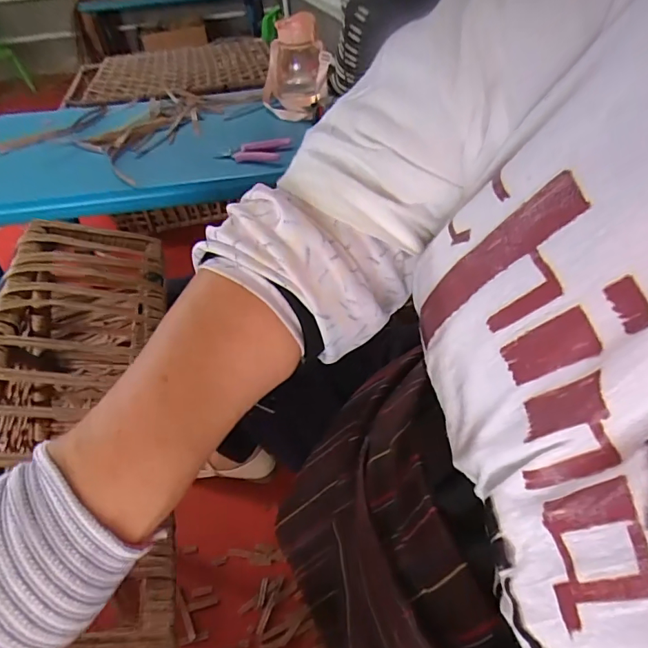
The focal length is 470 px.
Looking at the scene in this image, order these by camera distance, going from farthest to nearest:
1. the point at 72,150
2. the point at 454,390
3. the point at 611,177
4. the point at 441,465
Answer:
the point at 72,150 > the point at 441,465 > the point at 454,390 > the point at 611,177

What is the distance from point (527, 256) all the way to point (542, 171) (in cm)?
3.1

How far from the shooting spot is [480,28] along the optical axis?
0.20 meters

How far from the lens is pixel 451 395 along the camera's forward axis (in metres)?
0.22

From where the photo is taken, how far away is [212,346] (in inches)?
8.71

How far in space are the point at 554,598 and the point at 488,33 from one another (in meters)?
0.22

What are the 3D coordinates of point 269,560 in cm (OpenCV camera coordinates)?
(-10.0, 43.2, 85.1)

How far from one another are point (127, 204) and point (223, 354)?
2.437 ft

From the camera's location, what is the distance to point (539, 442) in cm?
17.0

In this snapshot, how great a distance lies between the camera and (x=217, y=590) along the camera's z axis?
32.01 inches

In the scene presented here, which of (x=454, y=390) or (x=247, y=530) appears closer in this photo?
(x=454, y=390)

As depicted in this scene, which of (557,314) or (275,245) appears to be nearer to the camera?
(557,314)

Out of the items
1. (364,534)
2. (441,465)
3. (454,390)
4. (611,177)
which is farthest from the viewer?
(364,534)

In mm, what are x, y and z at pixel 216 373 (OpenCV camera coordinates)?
(-49, 23, 215)

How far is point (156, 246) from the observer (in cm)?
53.9

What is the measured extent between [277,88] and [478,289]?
0.98 meters

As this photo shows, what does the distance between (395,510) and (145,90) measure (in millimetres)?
1454

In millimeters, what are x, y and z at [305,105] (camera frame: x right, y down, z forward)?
(-38, -471, 1037)

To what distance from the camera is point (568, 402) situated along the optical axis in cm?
16.7

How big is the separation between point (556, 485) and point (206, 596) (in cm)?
81.0

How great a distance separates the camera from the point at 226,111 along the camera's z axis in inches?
42.34

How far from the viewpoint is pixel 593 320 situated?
162mm

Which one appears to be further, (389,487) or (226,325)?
(389,487)
